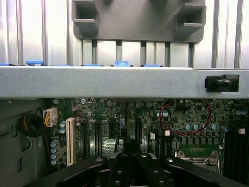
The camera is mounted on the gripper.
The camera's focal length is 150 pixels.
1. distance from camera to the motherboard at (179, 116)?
about 23.7 centimetres
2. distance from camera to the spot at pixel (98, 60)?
about 24.8 centimetres
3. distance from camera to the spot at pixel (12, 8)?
about 23.9 centimetres
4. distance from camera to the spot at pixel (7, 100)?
about 15.5 centimetres
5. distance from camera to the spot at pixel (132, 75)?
about 8.2 centimetres
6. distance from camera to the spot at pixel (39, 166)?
about 21.5 centimetres
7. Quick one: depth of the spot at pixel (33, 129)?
about 17.7 centimetres
